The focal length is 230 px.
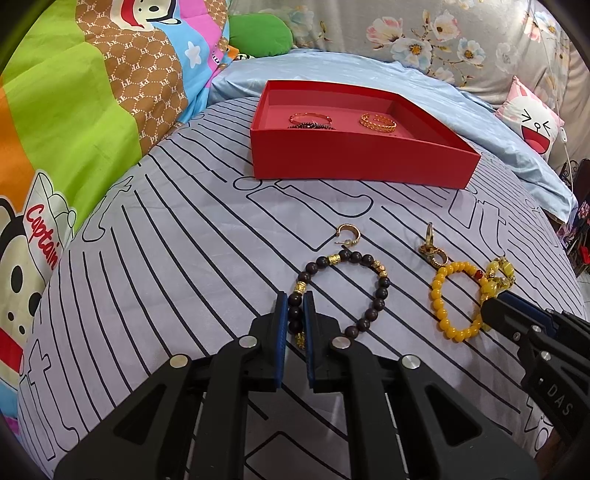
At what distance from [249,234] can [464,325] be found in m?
0.168

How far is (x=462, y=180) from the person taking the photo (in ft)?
0.655

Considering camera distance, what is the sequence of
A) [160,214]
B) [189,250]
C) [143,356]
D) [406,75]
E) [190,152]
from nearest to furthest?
1. [143,356]
2. [189,250]
3. [160,214]
4. [190,152]
5. [406,75]

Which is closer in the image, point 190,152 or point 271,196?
point 271,196

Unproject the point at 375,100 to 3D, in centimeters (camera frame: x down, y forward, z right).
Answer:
(-25.4, 34.0, 14.7)

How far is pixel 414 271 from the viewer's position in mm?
144

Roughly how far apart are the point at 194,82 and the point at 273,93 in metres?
0.163

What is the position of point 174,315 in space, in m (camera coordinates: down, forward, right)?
(0.045, 0.117, -0.072)

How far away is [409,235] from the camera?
0.538 ft

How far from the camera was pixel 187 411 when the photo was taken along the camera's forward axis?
49 mm

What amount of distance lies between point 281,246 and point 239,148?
148mm

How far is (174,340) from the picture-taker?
0.351 feet

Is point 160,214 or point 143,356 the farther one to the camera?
point 160,214

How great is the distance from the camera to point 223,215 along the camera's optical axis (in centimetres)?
16.9

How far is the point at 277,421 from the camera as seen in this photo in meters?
0.084

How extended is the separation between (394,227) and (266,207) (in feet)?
0.335

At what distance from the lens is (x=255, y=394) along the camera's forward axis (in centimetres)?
9.3
